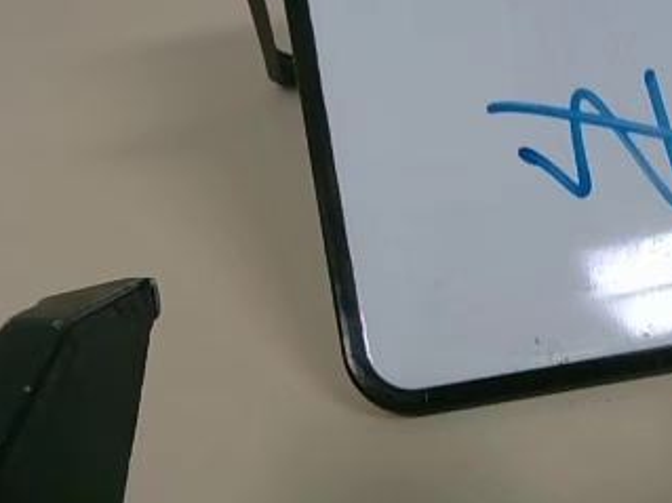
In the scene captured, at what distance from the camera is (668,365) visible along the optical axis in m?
0.168

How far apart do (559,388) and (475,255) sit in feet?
0.106

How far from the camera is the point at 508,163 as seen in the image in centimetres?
18.0

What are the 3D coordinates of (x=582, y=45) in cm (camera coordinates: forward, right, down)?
(18.6, 5.6, -4.7)

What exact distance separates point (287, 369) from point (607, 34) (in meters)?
0.105

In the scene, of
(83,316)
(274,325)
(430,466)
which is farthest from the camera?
(274,325)

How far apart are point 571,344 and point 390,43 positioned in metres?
0.078

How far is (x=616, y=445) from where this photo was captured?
6.46 inches

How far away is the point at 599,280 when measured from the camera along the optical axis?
17.2cm

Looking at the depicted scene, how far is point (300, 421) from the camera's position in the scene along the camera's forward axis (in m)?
0.178

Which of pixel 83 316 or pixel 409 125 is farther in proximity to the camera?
pixel 409 125

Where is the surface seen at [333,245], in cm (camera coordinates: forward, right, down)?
(17.9, 0.0, -0.1)

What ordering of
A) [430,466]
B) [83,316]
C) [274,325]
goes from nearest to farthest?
[83,316]
[430,466]
[274,325]

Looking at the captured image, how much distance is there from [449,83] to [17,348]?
5.17 inches

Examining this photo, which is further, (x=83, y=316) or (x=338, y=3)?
(x=338, y=3)

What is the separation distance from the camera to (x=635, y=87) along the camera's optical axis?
0.183 meters

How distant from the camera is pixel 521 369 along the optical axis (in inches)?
6.64

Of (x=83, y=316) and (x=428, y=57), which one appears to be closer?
(x=83, y=316)

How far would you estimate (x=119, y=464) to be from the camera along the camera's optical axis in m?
0.089

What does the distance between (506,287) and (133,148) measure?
154mm

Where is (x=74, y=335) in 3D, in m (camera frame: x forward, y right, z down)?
(0.077, -0.024, 0.008)

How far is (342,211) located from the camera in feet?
0.590
